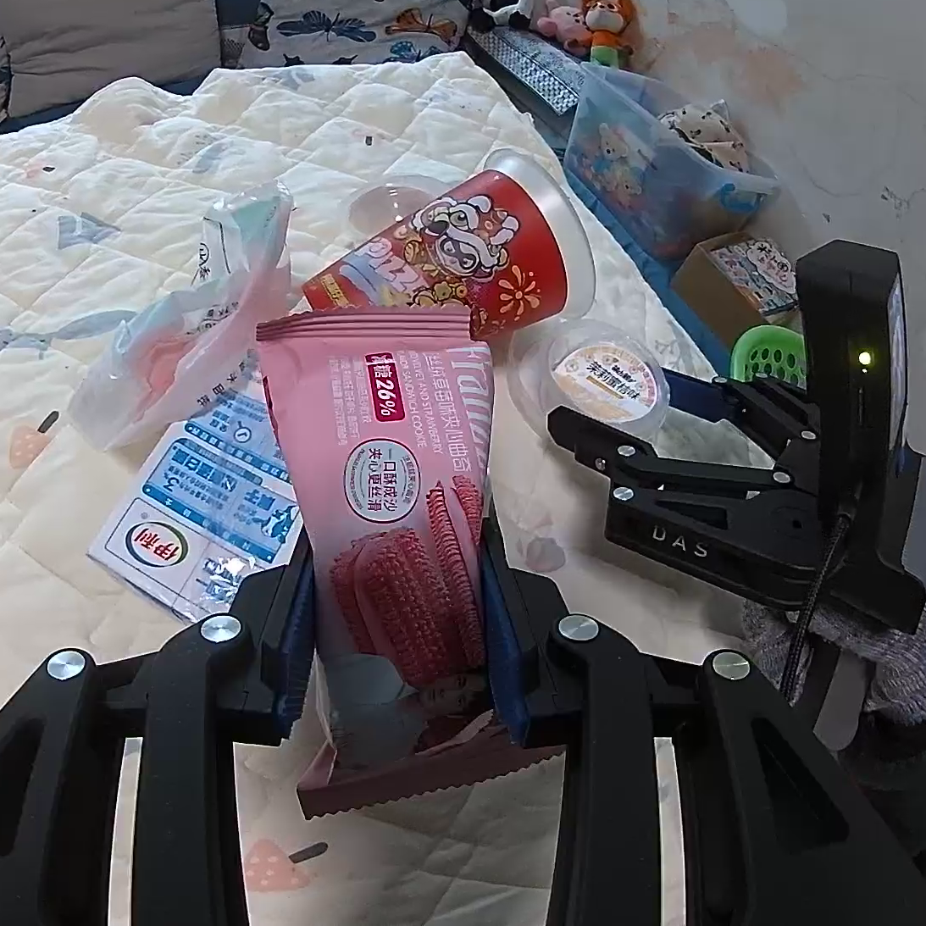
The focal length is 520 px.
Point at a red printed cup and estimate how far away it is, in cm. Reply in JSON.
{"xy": [501, 246], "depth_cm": 20.2}
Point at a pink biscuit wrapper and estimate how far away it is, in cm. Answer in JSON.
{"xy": [378, 396], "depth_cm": 12.1}
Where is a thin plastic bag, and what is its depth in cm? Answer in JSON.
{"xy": [166, 362], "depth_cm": 17.1}
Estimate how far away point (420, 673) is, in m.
0.10
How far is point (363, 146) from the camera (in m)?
0.38
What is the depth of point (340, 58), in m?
1.13
